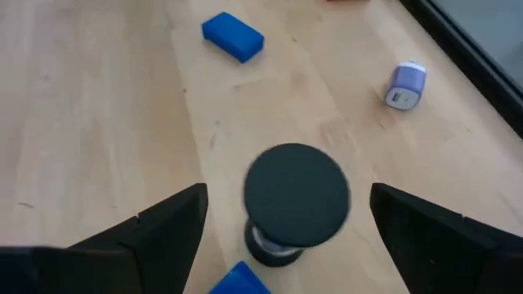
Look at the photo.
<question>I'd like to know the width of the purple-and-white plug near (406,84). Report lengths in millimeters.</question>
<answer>29mm</answer>
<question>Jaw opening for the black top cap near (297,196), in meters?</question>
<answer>0.04m</answer>
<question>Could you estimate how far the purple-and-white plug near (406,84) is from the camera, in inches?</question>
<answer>10in</answer>
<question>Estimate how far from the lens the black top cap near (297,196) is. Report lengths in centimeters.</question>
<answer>10cm</answer>
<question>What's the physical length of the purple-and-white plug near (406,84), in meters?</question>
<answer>0.05m</answer>
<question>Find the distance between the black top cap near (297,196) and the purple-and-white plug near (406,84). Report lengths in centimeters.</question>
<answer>20cm</answer>
